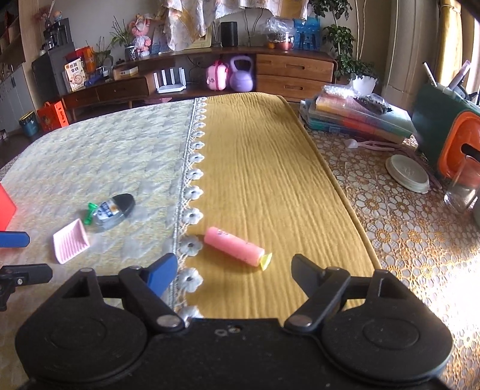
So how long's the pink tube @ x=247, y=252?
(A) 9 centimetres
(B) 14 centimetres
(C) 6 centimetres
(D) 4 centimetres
(C) 6 centimetres
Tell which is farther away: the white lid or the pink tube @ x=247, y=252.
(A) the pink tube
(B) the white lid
(B) the white lid
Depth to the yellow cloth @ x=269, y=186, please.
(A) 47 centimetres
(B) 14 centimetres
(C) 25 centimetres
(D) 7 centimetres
(C) 25 centimetres
